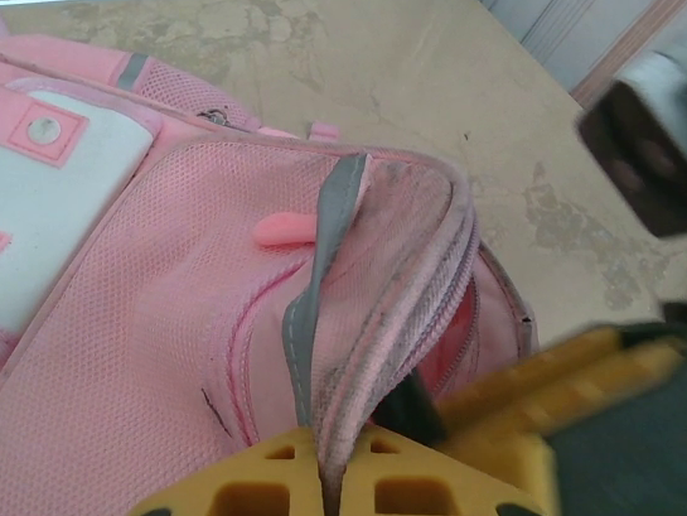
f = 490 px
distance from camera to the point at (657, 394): 8.6 centimetres
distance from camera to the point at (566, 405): 9.6 centimetres
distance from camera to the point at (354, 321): 9.0 centimetres
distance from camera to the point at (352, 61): 51.3 centimetres
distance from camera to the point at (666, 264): 52.1 centimetres
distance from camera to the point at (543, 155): 54.6 centimetres
